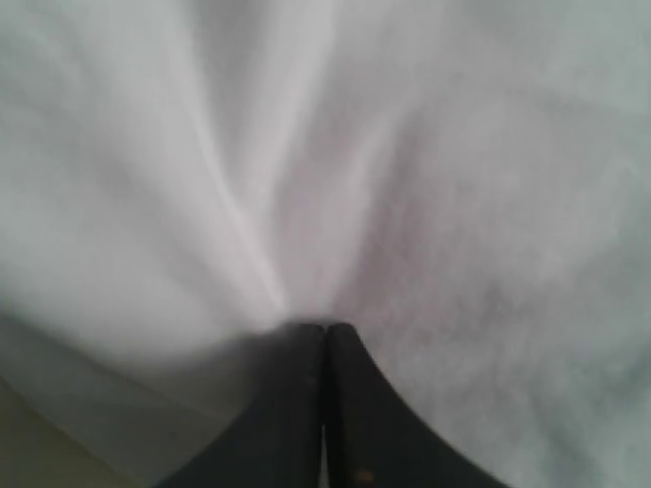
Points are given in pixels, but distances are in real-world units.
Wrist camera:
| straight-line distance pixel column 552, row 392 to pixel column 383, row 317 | 4.5 centimeters |
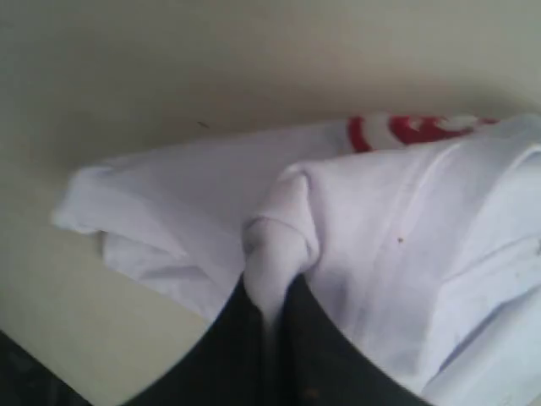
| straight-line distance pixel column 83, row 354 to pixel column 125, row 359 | 6.2 centimeters |
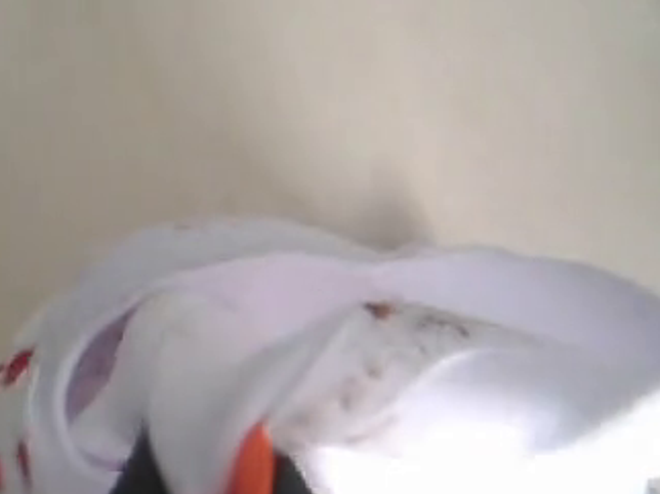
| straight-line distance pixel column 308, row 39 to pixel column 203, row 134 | 7.9 centimeters |
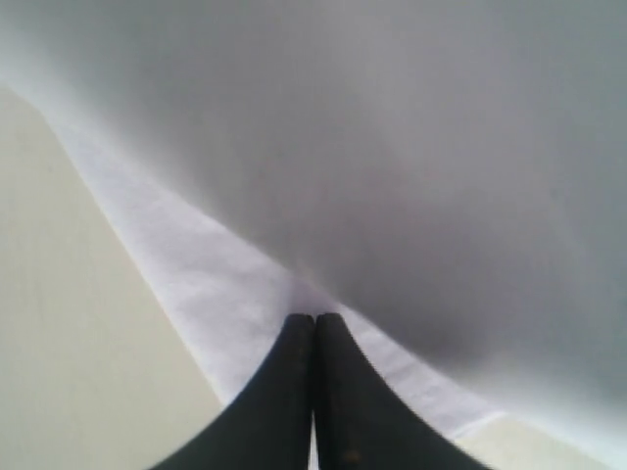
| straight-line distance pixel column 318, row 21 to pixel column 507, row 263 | 7.6 centimeters |
